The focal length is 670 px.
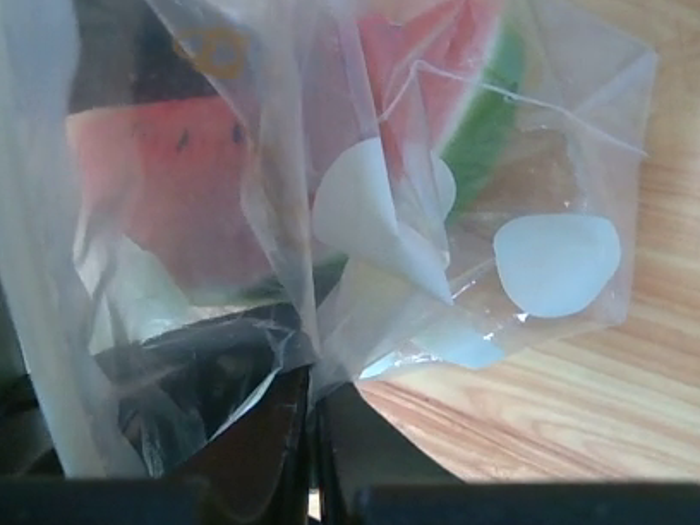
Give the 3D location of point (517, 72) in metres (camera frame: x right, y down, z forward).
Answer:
(0.041, -0.046, 0.164)

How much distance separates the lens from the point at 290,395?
10.7 cm

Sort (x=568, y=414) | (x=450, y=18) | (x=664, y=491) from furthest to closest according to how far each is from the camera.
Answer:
(x=568, y=414), (x=450, y=18), (x=664, y=491)

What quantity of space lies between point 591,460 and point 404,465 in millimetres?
130

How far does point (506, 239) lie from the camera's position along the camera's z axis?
17.8cm

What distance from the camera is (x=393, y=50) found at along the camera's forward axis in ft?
0.560

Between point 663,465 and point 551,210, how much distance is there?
7.7cm

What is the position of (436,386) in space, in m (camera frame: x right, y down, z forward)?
(0.026, 0.038, 0.203)

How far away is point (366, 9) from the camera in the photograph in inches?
6.93

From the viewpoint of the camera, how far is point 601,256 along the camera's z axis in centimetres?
16.9

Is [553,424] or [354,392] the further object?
[553,424]

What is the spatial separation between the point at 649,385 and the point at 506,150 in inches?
2.84

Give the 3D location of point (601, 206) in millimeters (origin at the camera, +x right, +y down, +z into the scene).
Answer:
(62, -14, 167)

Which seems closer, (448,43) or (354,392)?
(354,392)

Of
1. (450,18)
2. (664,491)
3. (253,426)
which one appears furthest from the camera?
(450,18)

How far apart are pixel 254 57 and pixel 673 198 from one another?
103 millimetres

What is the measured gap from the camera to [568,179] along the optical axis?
0.551 feet

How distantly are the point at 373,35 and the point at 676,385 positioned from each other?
0.119 meters

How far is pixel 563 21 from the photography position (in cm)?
15.7

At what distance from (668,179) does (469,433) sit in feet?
0.305

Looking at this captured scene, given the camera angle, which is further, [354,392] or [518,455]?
[518,455]

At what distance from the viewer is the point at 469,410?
0.201 meters

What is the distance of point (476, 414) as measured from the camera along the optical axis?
20.1cm
